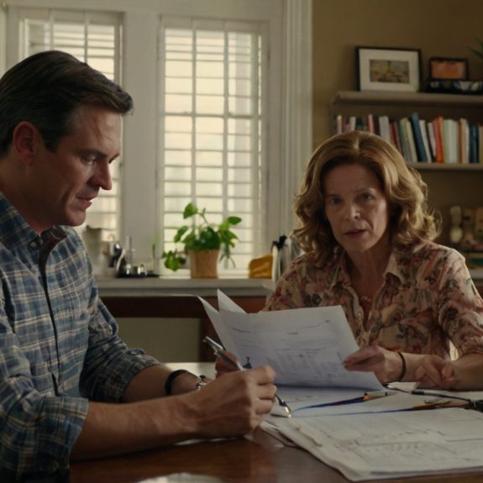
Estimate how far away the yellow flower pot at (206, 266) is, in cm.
418.0
